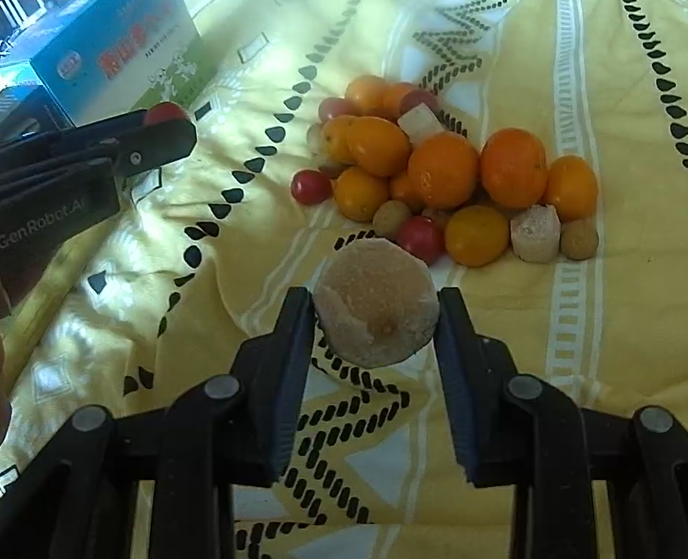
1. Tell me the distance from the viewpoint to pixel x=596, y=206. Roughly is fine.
9 in
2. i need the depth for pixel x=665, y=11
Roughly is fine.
11 in
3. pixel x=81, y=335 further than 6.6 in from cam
yes
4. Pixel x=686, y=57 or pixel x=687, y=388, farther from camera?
pixel x=686, y=57
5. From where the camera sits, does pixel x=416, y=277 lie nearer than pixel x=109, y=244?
yes
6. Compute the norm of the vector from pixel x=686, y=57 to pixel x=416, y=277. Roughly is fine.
14 in
